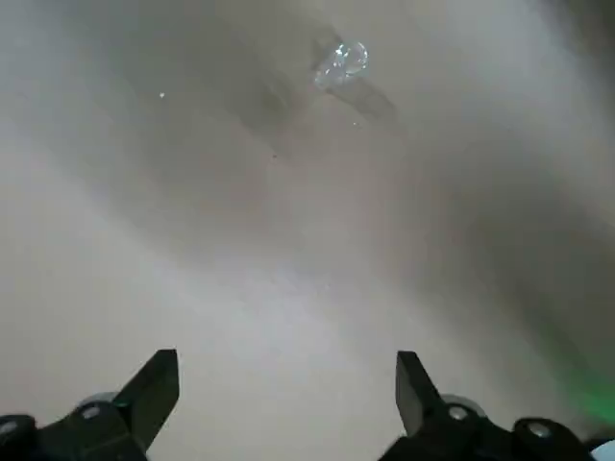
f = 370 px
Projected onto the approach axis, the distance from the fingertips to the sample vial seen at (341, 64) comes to 21.5 cm.
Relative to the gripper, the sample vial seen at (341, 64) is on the right.
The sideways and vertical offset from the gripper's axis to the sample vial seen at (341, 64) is 3.5 cm to the right and 18.4 cm up.
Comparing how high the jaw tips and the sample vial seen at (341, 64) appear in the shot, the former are lower.
